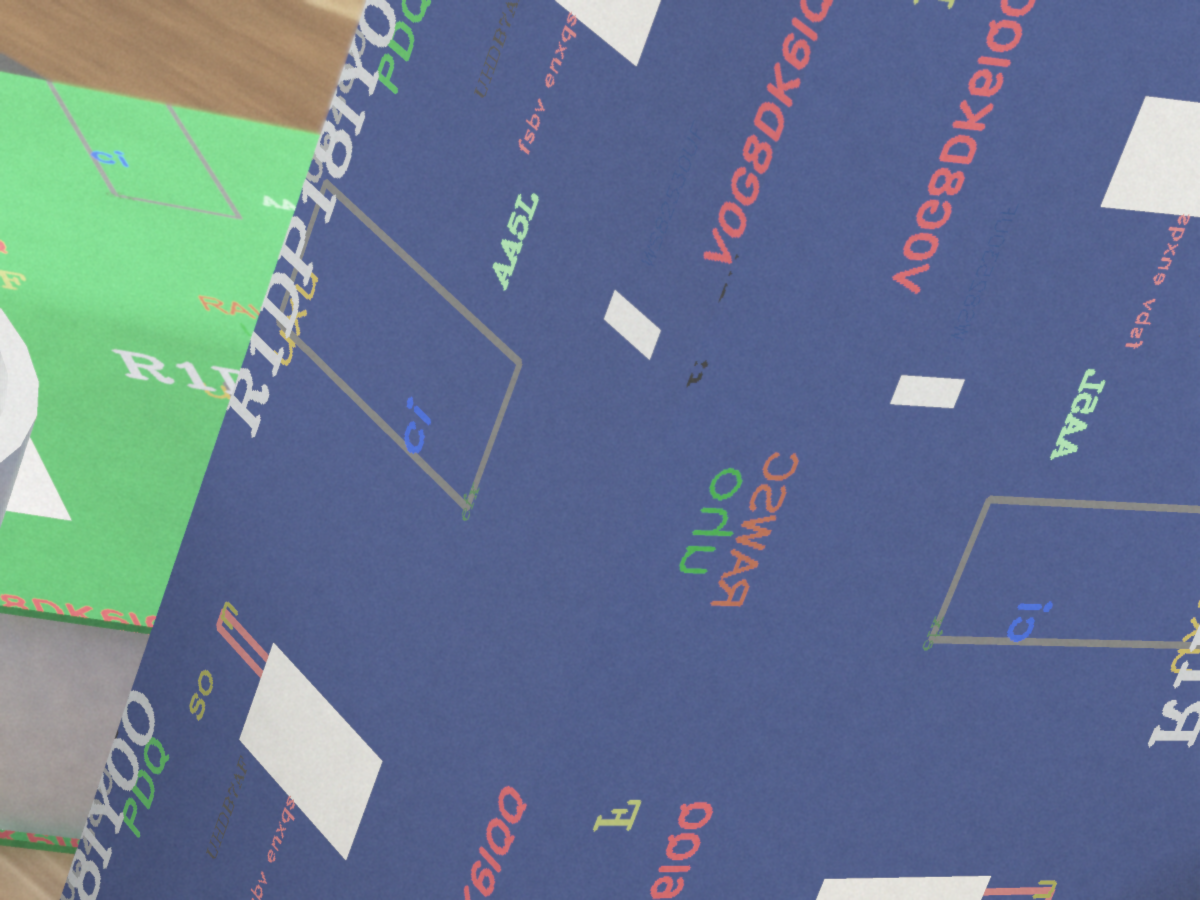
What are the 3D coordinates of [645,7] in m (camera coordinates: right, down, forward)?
(0.004, -0.038, 0.404)

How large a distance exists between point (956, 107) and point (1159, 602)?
0.224 ft

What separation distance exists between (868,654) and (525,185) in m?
0.053

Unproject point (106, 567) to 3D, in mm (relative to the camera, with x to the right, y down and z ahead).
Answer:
(-58, 14, 554)

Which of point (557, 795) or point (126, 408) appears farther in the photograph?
point (126, 408)

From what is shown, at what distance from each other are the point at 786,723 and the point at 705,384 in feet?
0.136

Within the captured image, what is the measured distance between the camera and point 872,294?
0.404m

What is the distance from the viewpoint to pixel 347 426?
0.436m

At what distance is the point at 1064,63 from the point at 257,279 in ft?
0.877

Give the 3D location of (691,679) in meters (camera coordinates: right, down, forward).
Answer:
(0.008, 0.020, 0.416)

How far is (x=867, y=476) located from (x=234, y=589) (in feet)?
0.229

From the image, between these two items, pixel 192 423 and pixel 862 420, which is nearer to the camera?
pixel 862 420

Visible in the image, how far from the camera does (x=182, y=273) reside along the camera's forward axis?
64.7 cm

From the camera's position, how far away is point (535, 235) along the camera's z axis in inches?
16.33

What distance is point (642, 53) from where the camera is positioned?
0.404 m

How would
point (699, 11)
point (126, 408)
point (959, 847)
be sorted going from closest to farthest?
point (699, 11) < point (959, 847) < point (126, 408)

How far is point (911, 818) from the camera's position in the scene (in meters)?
0.441

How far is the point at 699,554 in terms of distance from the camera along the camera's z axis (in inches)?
16.07

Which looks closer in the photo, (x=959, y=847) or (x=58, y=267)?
(x=959, y=847)

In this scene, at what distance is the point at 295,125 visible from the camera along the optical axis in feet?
9.096

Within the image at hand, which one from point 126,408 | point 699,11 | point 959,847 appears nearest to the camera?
point 699,11

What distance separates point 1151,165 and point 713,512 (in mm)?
50

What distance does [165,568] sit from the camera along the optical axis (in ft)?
1.833
